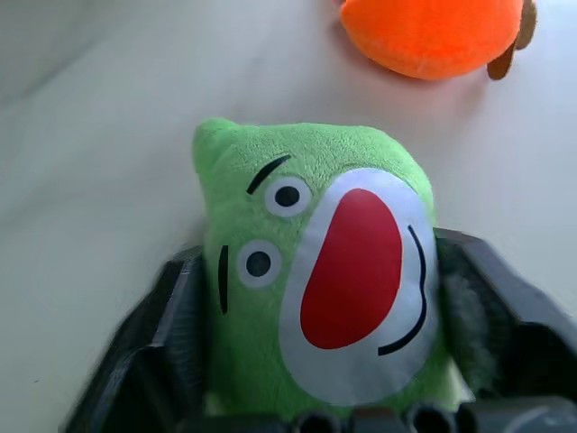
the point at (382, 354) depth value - 71 millimetres.
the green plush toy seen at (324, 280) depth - 73 millimetres.
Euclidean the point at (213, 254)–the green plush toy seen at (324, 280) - 27 millimetres.
